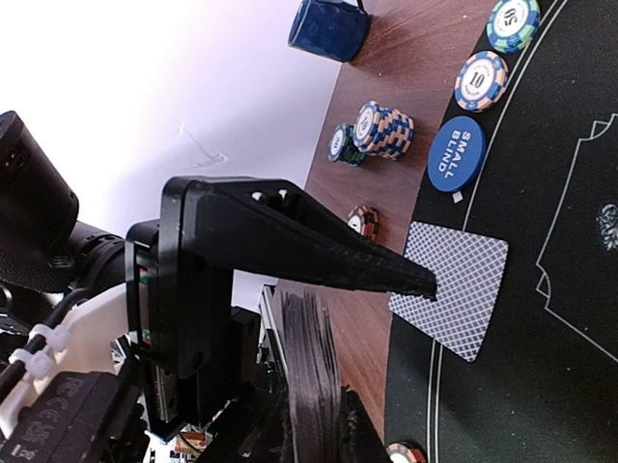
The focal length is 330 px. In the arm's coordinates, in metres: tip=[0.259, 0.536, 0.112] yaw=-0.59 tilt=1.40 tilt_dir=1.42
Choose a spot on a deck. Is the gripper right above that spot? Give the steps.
Deck: at (311, 362)
Spot straight below the gripper: (319, 404)
Error right in the picture ≈ 0.012 m (measured in the arm's xy plane; from this camera angle, the point appears left of the landing spot)
Error up in the picture ≈ 0.011 m
Picture right, in the arm's axes = (cos(yaw), sin(yaw)) = (cos(-0.59), sin(-0.59)) = (0.831, -0.556)
Picture up, in the arm's axes = (-sin(yaw), cos(yaw)) = (0.556, 0.831)
Move = error right * picture right + error up * picture up = 0.012 * (0.831, -0.556) + 0.011 * (0.556, 0.831) = (0.016, 0.002) m
Goal = tip + move = (0.259, 0.536) + (0.016, 0.002) = (0.275, 0.538) m
Distance to move = sqrt(0.016^2 + 0.002^2) = 0.016 m
Lined up (within 0.02 m)? 0.016 < 0.02, so yes
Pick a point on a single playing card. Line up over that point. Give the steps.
Single playing card: at (449, 289)
Spot straight below the gripper: (319, 404)
Error right in the picture ≈ -0.016 m (measured in the arm's xy plane; from this camera angle, the point appears right of the landing spot)
Error up in the picture ≈ 0.064 m
Picture right, in the arm's axes = (cos(yaw), sin(yaw)) = (cos(-0.59), sin(-0.59)) = (0.831, -0.556)
Picture up, in the arm's axes = (-sin(yaw), cos(yaw)) = (0.556, 0.831)
Move = error right * picture right + error up * picture up = -0.016 * (0.831, -0.556) + 0.064 * (0.556, 0.831) = (0.022, 0.062) m
Goal = tip + move = (0.259, 0.536) + (0.022, 0.062) = (0.281, 0.598) m
Distance to move = sqrt(0.022^2 + 0.062^2) = 0.066 m
Already lined up (within 0.02 m)? 0.066 >= 0.02, so no
